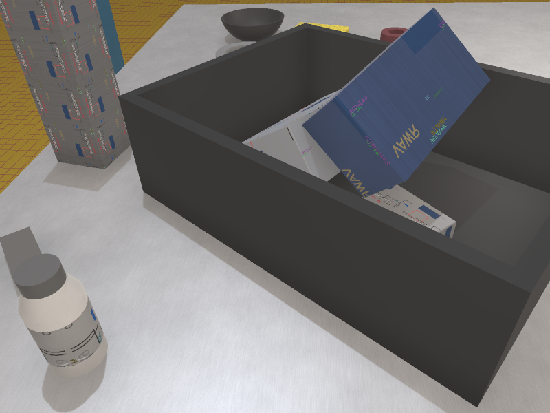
**Where along the depth axis is the bottle at (59, 316), counting from the camera?
(1) 21.2 in
(2) 4.0 in
(3) 12.1 in
(4) 6.9 in**
3

**Find the distance between the bottle at (59, 316) and the bowl at (252, 20).
(1) 16.3 in
(2) 32.9 in**
2

**Tell me the distance from the camera to the box at (398, 106).
(1) 24.6 in
(2) 38.5 in
(3) 15.8 in**
3

**What's the depth of the spot at (335, 86) in this frame?
(1) 24.9 in
(2) 13.3 in
(3) 46.5 in
(4) 7.1 in**
1

**Give the depth of the spot at (346, 318) relative to the camera.
(1) 7.1 in
(2) 3.4 in
(3) 14.7 in**
3

**From the camera's point of view, is the bowl at (252, 20) more than 31 in away?
(1) No
(2) Yes**
2

**The spot at (369, 28) — depth?
(1) 38.6 in
(2) 24.4 in**
1

